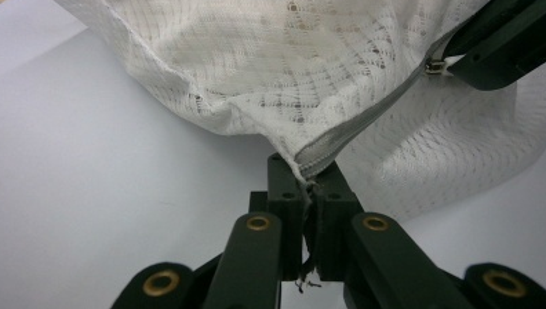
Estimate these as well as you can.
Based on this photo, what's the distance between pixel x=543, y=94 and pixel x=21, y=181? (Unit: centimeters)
I get 32.6 centimeters.

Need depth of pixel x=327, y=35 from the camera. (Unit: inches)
I'd say 5.2 inches.

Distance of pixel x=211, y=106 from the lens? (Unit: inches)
Depth: 5.3 inches.

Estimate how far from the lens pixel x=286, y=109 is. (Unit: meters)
I'd estimate 0.102 meters.

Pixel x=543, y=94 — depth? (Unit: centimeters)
Pixel x=543, y=94 sits about 18.7 centimeters away.

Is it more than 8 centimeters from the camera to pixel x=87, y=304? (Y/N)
Y

